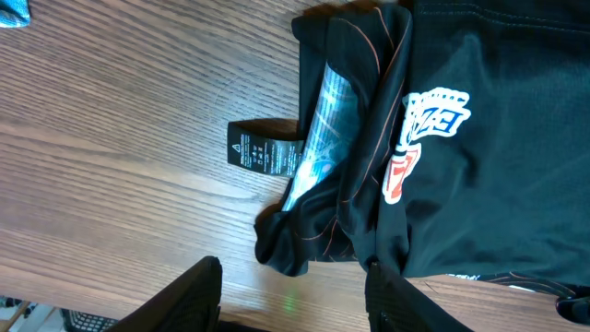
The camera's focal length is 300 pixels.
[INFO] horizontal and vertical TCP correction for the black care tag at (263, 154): left 1.9cm / up 0.1cm
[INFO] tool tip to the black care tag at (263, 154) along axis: 9.1cm
